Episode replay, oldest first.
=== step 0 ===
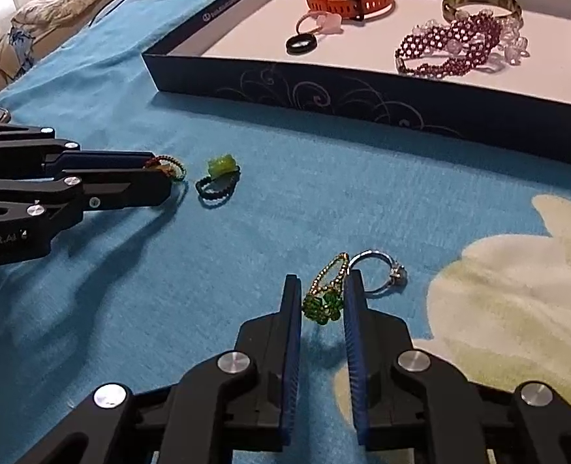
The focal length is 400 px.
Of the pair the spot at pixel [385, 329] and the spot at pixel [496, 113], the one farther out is the spot at pixel [496, 113].
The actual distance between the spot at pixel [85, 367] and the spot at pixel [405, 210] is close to 15 cm.
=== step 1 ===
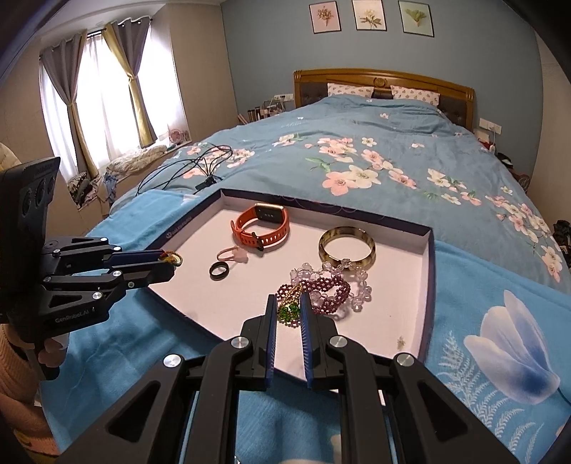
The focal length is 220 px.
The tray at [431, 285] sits 16 cm from the camera.
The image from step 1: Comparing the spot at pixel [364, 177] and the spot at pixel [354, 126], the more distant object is the spot at pixel [354, 126].
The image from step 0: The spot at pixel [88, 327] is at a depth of 16 cm.
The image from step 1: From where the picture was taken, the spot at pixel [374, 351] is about 15 cm away.
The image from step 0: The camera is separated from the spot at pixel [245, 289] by 15 cm.
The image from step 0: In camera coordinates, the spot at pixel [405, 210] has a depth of 16 cm.
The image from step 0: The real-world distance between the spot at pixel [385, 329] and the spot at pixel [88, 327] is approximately 13 cm.
